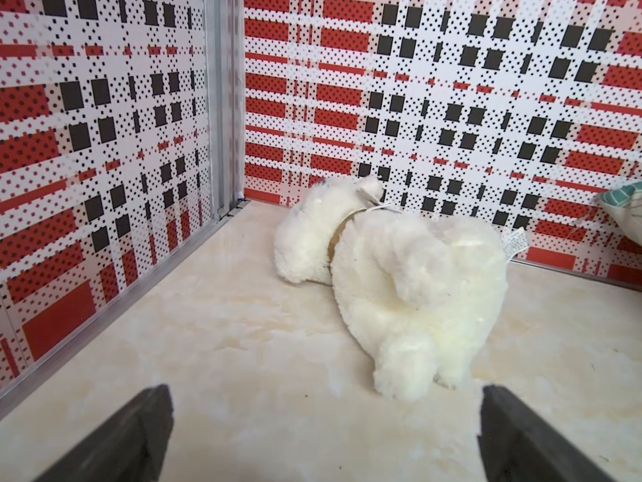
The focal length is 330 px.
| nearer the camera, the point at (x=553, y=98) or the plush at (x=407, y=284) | plush at (x=407, y=284) |
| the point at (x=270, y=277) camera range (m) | 0.37 |
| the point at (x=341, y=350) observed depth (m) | 0.30 |
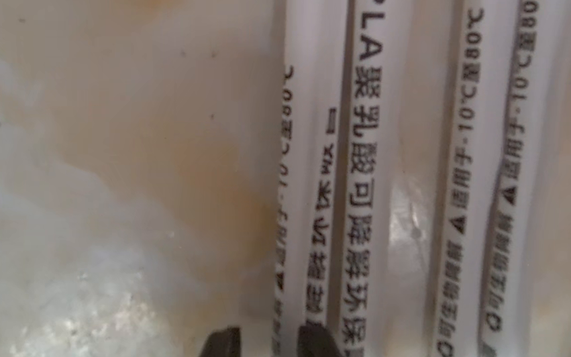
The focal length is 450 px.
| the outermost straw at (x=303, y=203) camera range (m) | 0.11 |
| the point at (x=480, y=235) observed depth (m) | 0.11 |
